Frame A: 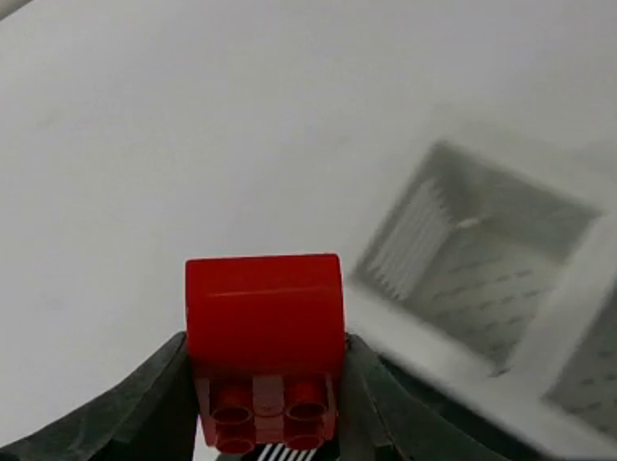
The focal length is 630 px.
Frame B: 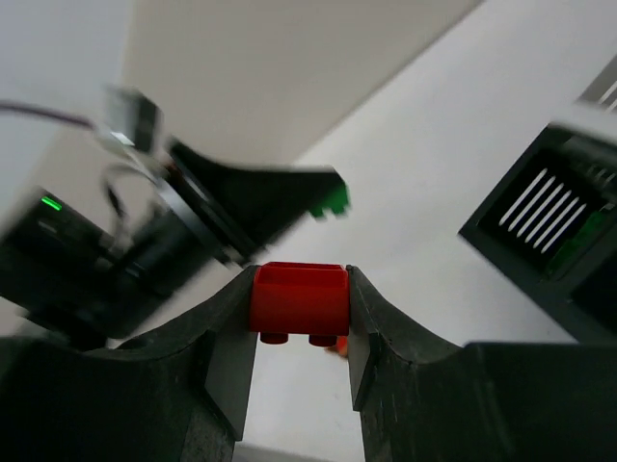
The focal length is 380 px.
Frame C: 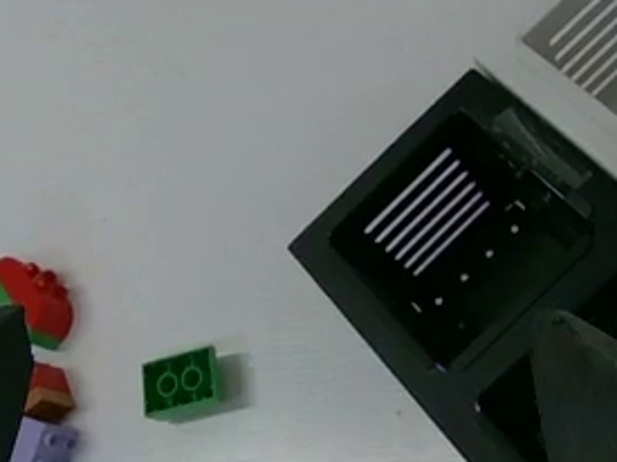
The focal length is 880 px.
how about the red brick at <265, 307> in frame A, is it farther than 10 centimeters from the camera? Yes.
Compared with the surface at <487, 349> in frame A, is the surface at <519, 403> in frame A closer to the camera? Yes.
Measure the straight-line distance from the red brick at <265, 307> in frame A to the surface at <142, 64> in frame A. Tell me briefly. Roughly 46 centimeters in a straight line.
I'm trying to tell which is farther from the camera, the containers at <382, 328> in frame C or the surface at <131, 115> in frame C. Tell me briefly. Looks like the surface at <131, 115> in frame C.
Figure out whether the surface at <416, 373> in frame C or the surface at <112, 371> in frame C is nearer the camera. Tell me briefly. The surface at <416, 373> in frame C, it seems.
